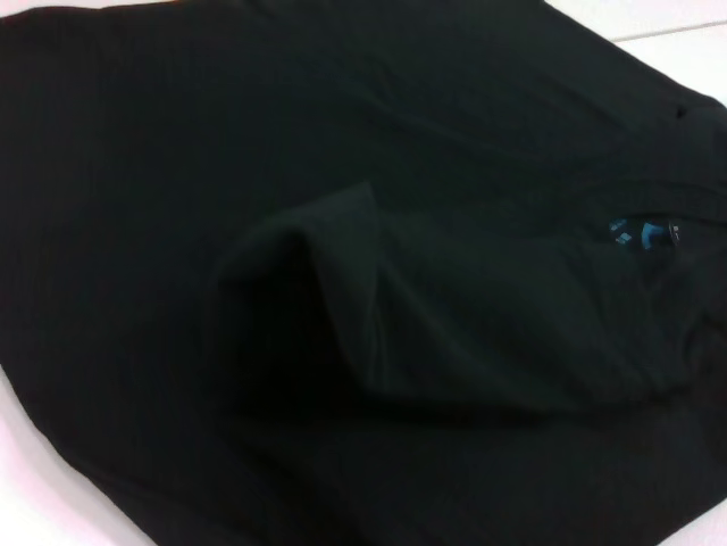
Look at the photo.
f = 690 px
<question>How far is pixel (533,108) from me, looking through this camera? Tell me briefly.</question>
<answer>Pixel (533,108) has a depth from the camera of 46.3 cm.</answer>
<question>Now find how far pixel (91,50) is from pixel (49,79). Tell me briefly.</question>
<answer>A straight line from pixel (49,79) to pixel (91,50) would be 3.5 cm long.</answer>
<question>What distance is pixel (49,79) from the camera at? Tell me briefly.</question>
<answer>Measured from the camera, pixel (49,79) is 37.1 cm away.</answer>
